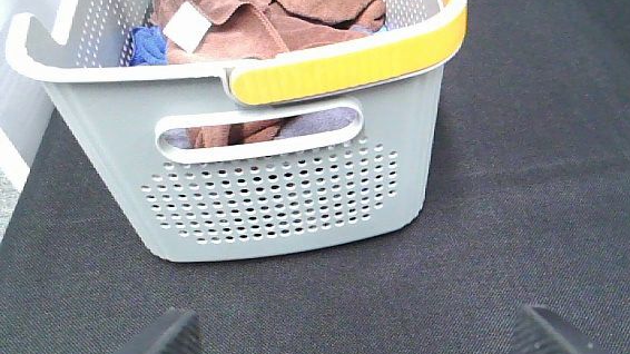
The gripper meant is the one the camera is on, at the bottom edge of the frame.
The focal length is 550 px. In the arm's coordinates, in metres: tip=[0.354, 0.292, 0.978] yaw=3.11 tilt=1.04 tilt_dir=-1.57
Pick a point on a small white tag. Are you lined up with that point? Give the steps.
Small white tag: at (190, 29)
Going straight down, the gripper lands: below the picture
Offset right in the picture ≈ -0.135 m
Offset up in the picture ≈ 0.335 m
Picture right, in the arm's axes = (cos(yaw), sin(yaw)) = (cos(3.11), sin(3.11)) = (-1.000, 0.032)
Picture up, in the arm's axes = (-sin(yaw), cos(yaw)) = (-0.032, -1.000)
Move = offset right × picture right + offset up × picture up = -0.135 × (-1.000, 0.032) + 0.335 × (-0.032, -1.000) = (0.124, -0.339) m
Target = tip + move = (0.354, 0.292) + (0.124, -0.339) = (0.478, -0.047) m
Distance to move = √(0.124² + (-0.339)²) = 0.361 m
Lined up (within 0.02 m)? 0.361 ≥ 0.02, so no
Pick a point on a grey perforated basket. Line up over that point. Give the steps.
Grey perforated basket: at (291, 194)
Going straight down, the gripper lands: below the picture
Offset right in the picture ≈ -0.048 m
Offset up in the picture ≈ 0.192 m
Picture right, in the arm's axes = (cos(yaw), sin(yaw)) = (cos(3.11), sin(3.11)) = (-1.000, 0.032)
Picture up, in the arm's axes = (-sin(yaw), cos(yaw)) = (-0.032, -1.000)
Move = offset right × picture right + offset up × picture up = -0.048 × (-1.000, 0.032) + 0.192 × (-0.032, -1.000) = (0.042, -0.194) m
Target = tip + move = (0.354, 0.292) + (0.042, -0.194) = (0.396, 0.098) m
Distance to move = √(0.042² + (-0.194)²) = 0.198 m
Lined up before the move (within 0.02 m)? 0.198 ≥ 0.02, so no
